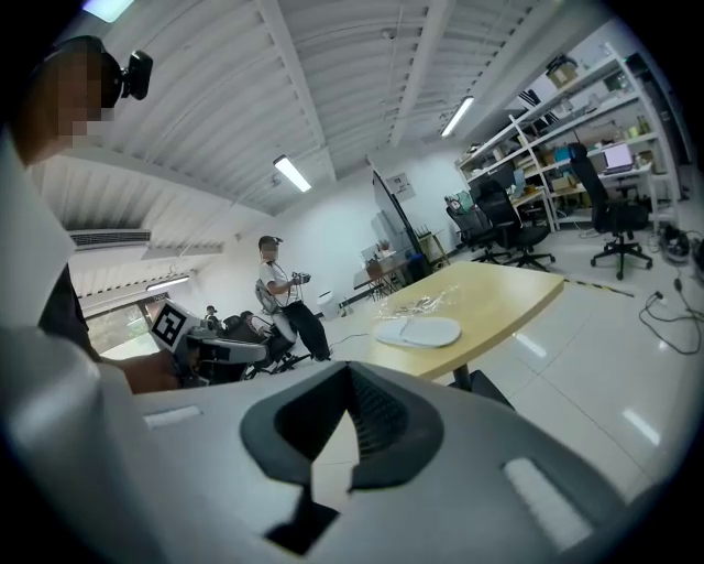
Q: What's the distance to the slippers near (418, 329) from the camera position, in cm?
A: 43.5 cm.
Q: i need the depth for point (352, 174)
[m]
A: 3.339 m.
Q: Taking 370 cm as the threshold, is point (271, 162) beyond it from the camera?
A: Nope.
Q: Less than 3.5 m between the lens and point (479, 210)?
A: Yep.
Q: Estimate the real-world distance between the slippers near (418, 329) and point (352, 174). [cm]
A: 384.0 cm.
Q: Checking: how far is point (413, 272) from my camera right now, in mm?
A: 2706 mm.
